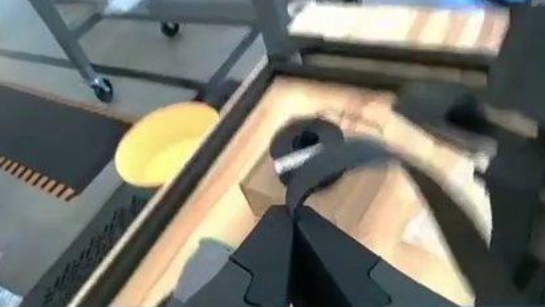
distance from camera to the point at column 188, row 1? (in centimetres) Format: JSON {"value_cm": 192.0}
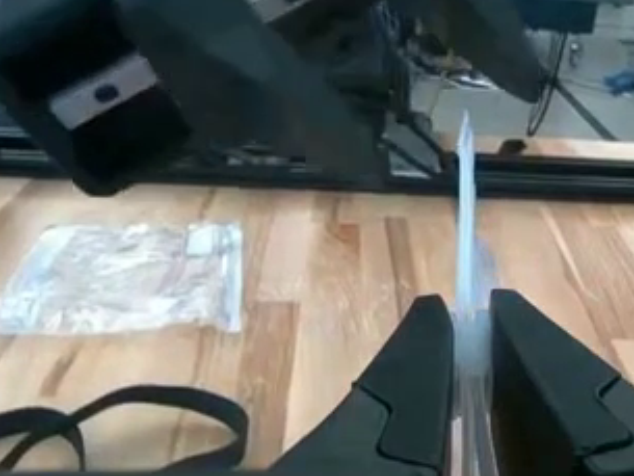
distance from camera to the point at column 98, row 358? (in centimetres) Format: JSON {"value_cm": 44.2}
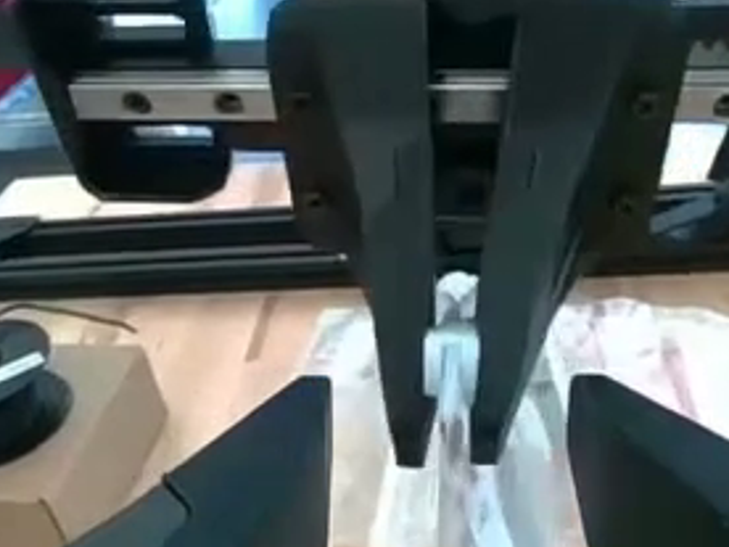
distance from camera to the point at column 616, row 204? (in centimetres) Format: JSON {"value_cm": 16.9}
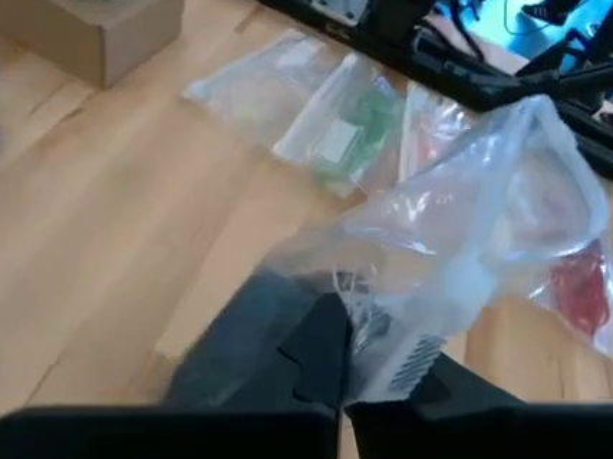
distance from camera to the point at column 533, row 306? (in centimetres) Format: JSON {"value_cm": 35.2}
